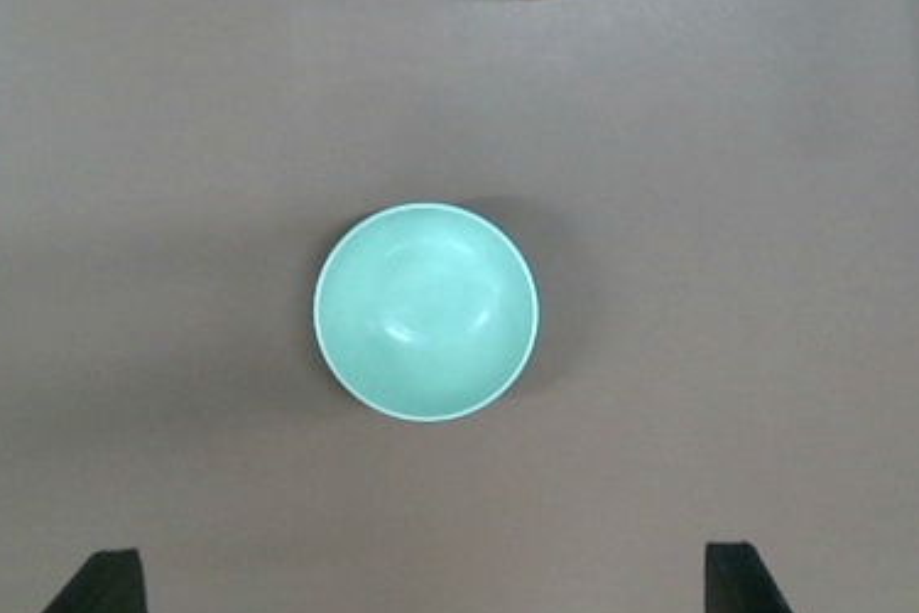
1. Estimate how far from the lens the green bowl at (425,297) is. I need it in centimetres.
about 61.4 centimetres
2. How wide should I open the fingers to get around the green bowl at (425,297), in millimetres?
about 138 millimetres
